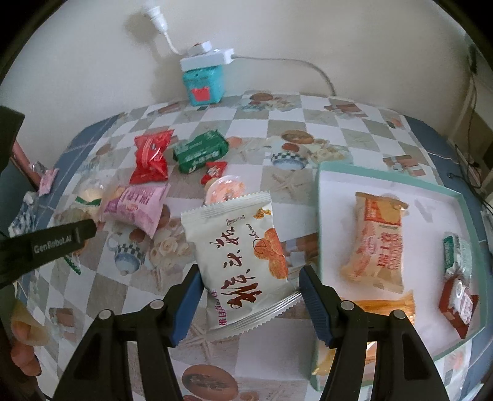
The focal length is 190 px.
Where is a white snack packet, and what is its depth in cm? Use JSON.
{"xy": [238, 250], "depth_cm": 11.1}
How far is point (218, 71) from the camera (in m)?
0.322
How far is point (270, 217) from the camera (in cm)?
12.1
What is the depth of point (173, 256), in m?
0.191
